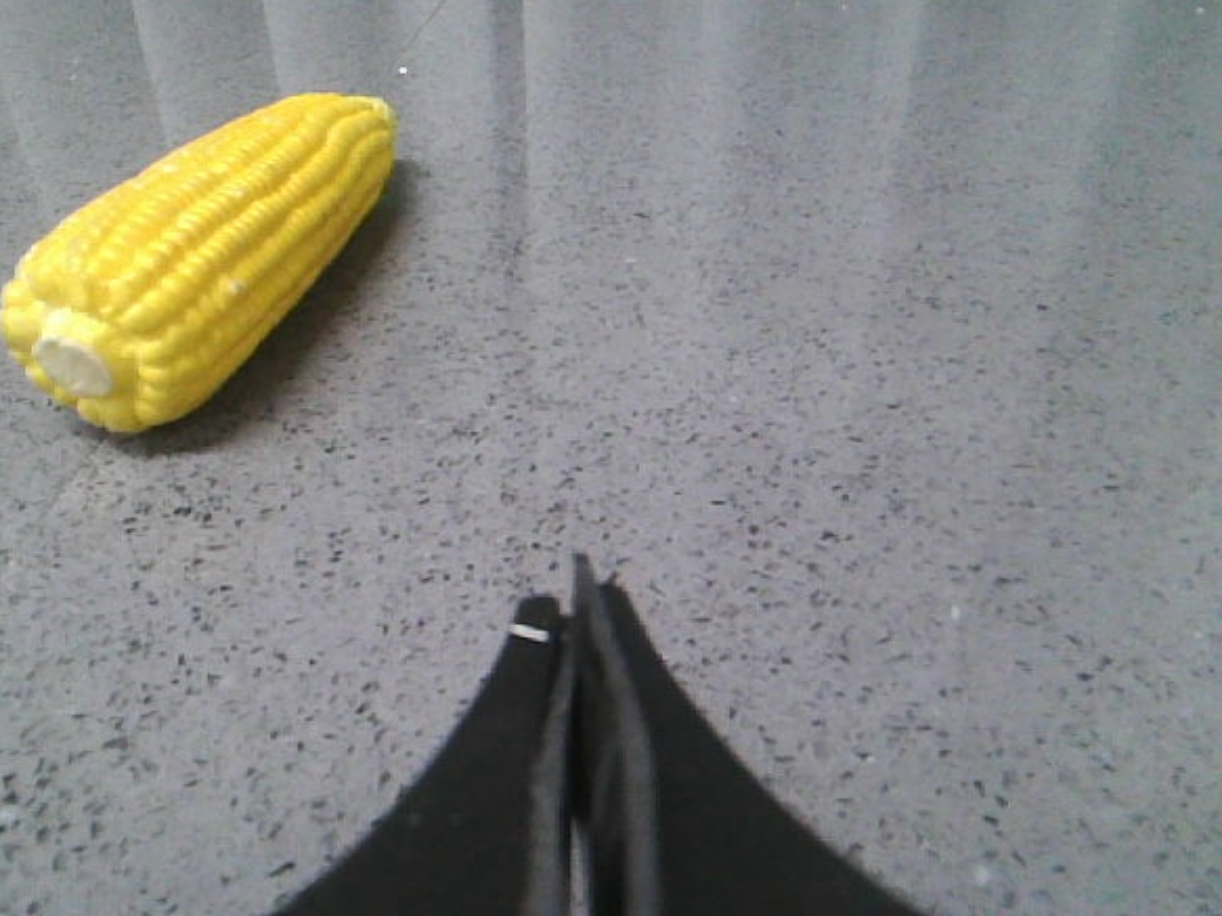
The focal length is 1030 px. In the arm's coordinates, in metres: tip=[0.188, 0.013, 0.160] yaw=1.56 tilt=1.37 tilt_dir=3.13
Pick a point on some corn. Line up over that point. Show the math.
Corn: pixel (200, 256)
Going straight down, the gripper lands: below the picture
Error right in the picture ≈ -0.084 m
Error up in the picture ≈ 0.132 m
Picture right, in the arm's axes = (cos(yaw), sin(yaw)) = (cos(1.56), sin(1.56)) = (0.011, 1.000)
Picture up, in the arm's axes = (-sin(yaw), cos(yaw)) = (-1.000, 0.011)
Move = error right × picture right + error up × picture up = -0.084 × (0.011, 1.000) + 0.132 × (-1.000, 0.011) = (-0.133, -0.083) m
Target = tip + move = (0.188, 0.013) + (-0.133, -0.083) = (0.055, -0.070) m
Distance to move = √((-0.133)² + (-0.083)²) = 0.157 m
Lined up to begin with (within 0.02 m)? 0.157 ≥ 0.02, so no
